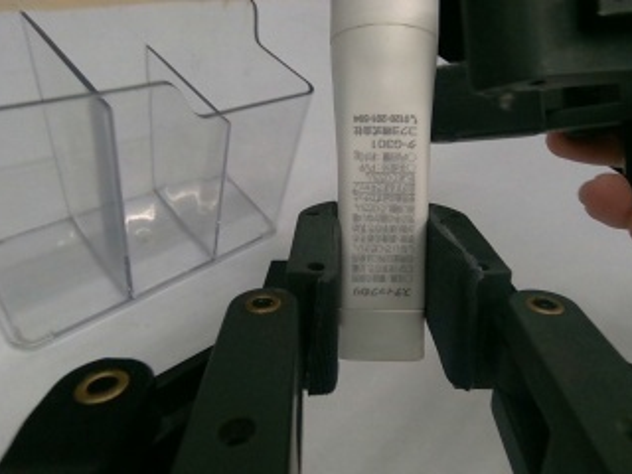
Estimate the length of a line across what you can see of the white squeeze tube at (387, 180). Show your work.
True size ≈ 2.0 cm
Opposite edges: (340, 180), (427, 180)
Size in the image = 427 - 340 = 87 px
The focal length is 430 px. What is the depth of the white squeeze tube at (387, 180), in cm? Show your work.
Distance = focal length · true size / size in the image = 430 · 2.0 / 87 = 9.9 cm
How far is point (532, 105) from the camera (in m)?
0.137
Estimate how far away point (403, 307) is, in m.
0.100
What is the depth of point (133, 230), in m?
0.155
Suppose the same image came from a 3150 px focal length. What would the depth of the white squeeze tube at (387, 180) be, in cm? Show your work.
Distance = focal length · true size / size in the image = 3150 · 2.0 / 87 = 72.4 cm
